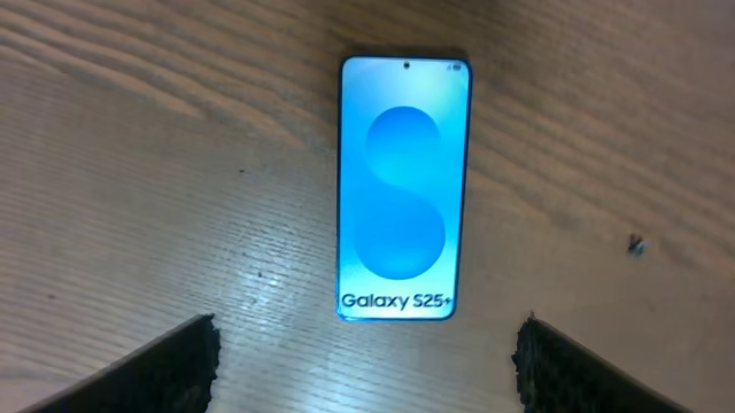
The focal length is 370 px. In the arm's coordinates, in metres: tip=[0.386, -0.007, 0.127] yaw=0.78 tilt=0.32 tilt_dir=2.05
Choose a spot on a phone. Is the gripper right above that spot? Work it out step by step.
Phone: at (404, 93)
Where the gripper would land: (347, 230)
Error right in the picture ≈ 0.032 m
Error up in the picture ≈ 0.079 m
Picture right, in the arm's axes = (cos(yaw), sin(yaw)) = (cos(0.78), sin(0.78)) = (0.711, 0.703)
Picture up, in the arm's axes = (-sin(yaw), cos(yaw)) = (-0.703, 0.711)
Move = error right × picture right + error up × picture up = 0.032 × (0.711, 0.703) + 0.079 × (-0.703, 0.711) = (-0.033, 0.079) m
Target = tip + move = (0.386, -0.007) + (-0.033, 0.079) = (0.353, 0.072) m
Length of the move = √((-0.033)² + 0.079²) = 0.086 m
Lined up (within 0.02 m)? 0.086 ≥ 0.02, so no
